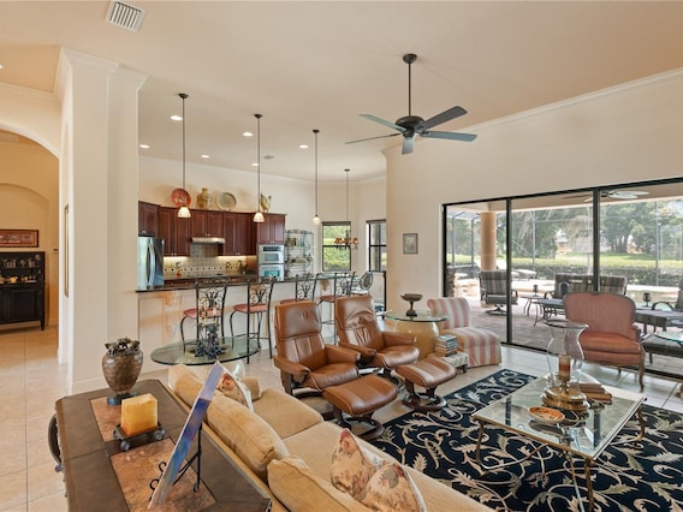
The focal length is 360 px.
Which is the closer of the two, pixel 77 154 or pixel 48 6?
pixel 48 6

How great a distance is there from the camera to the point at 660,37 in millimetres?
3519

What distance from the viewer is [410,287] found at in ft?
22.7

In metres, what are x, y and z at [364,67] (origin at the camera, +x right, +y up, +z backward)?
(0.26, 2.12, -4.05)

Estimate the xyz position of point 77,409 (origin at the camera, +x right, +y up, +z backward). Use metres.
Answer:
(-1.29, -0.75, -1.75)

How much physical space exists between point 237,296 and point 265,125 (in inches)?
112

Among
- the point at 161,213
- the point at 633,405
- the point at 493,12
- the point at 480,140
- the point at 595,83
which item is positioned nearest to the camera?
the point at 633,405

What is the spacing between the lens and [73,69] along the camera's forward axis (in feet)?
12.1

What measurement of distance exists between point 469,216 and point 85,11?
5.71 m

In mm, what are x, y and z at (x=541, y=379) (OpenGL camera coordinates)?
(1734, -1069, -3134)

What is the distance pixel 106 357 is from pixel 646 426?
4.21 m

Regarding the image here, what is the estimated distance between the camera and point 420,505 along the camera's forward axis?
1069 mm

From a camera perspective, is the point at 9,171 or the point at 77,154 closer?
the point at 77,154

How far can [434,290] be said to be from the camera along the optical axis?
6.52m

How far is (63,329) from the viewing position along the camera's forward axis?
4866mm

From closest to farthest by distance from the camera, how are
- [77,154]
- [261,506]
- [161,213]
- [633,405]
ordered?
[261,506], [633,405], [77,154], [161,213]

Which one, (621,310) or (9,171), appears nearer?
(621,310)

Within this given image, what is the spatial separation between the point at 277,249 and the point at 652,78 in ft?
25.0

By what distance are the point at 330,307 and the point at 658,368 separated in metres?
4.74

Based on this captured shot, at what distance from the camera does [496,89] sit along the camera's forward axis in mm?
4638

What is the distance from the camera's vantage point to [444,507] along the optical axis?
153cm

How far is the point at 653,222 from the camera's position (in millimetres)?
4625

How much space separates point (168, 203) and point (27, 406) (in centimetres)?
534
